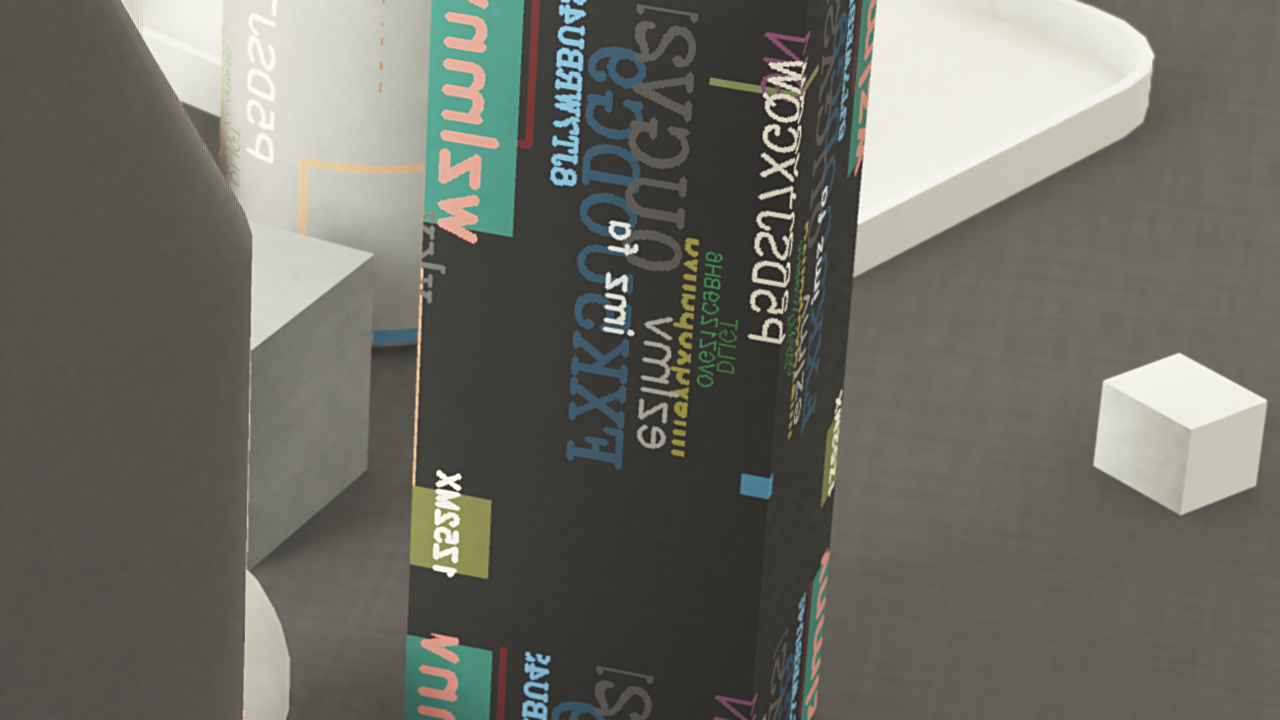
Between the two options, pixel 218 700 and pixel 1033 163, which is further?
pixel 1033 163

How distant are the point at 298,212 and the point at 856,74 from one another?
0.782ft

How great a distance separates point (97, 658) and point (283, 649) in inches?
11.09

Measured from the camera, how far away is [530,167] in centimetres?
87.5

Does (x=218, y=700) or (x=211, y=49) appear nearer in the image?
(x=218, y=700)

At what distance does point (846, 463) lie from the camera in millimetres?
1089

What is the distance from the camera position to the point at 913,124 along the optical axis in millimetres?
1258

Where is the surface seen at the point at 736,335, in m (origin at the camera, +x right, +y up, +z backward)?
(0.018, 0.005, -0.878)

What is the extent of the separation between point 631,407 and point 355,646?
5.37 inches

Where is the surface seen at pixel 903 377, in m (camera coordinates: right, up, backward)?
(0.065, -0.004, -1.130)

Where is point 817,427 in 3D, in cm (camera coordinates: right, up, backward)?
(3.6, -1.4, -93.1)

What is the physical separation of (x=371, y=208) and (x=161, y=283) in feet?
1.579

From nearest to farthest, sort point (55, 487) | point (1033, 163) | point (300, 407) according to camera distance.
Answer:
point (55, 487) → point (300, 407) → point (1033, 163)

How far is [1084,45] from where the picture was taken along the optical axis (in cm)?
130.9

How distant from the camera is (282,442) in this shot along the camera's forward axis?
1.028 metres

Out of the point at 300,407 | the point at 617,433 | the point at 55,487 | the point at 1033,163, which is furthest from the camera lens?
the point at 1033,163

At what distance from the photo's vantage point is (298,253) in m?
1.045

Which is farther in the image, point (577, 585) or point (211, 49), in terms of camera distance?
point (211, 49)

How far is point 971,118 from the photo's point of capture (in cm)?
126.3

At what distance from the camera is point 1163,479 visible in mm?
1077

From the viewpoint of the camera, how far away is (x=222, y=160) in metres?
1.126

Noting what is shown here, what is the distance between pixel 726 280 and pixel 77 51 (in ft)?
0.901

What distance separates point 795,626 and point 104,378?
1.151ft
